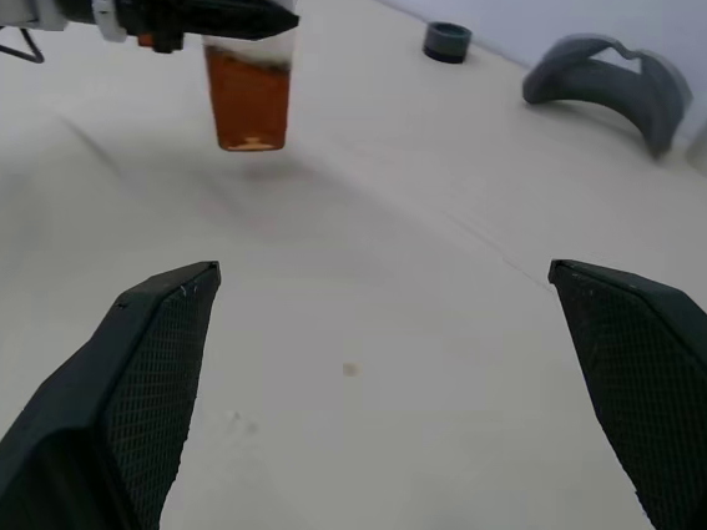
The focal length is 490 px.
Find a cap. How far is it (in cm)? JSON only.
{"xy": [447, 44], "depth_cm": 66.6}
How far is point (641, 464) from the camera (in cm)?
7.2
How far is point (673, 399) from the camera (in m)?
0.066
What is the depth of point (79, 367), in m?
0.063
